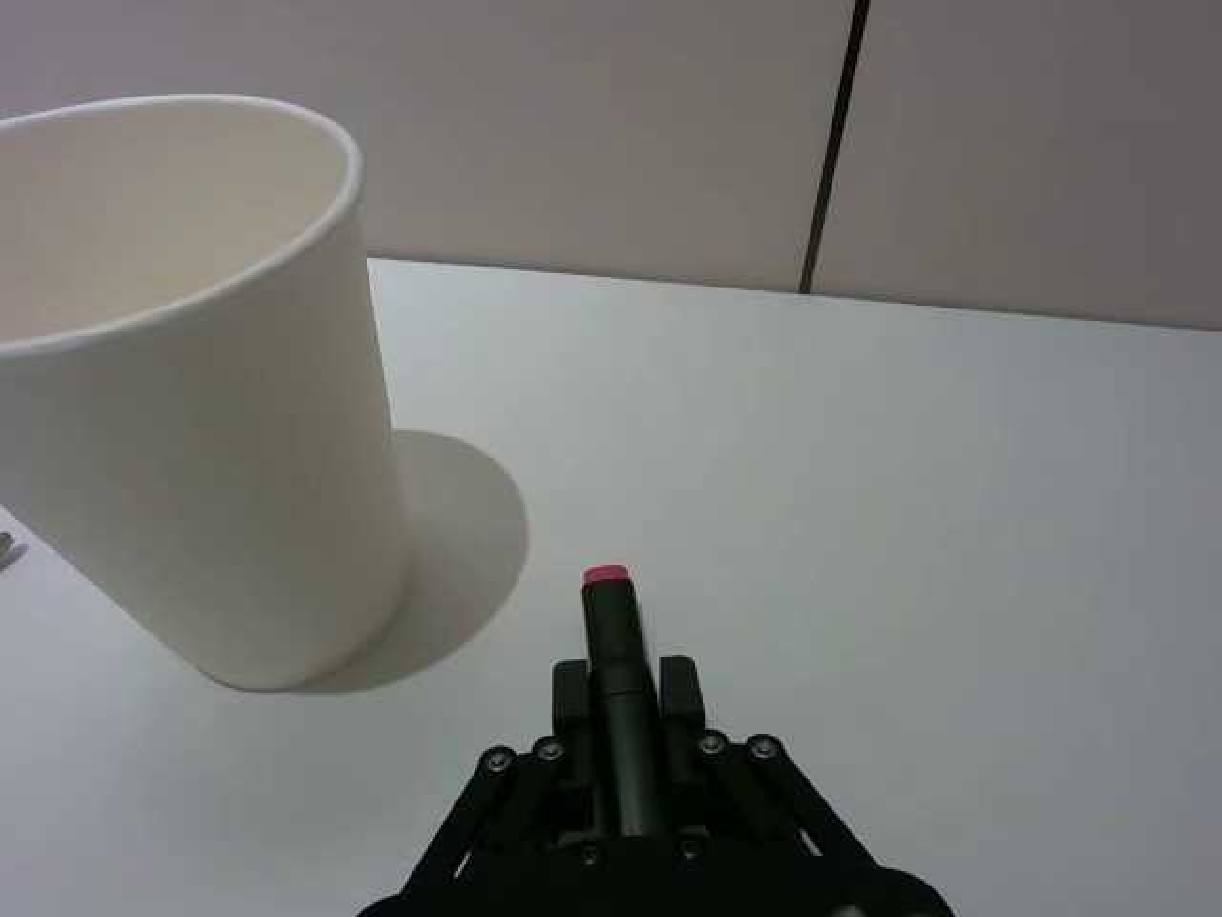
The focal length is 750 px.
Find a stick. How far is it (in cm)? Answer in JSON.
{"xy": [613, 660], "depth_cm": 16.0}
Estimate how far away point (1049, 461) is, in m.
0.24
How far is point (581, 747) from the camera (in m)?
0.14
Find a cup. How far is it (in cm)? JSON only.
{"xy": [210, 440], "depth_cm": 13.6}
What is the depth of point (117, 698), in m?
0.20
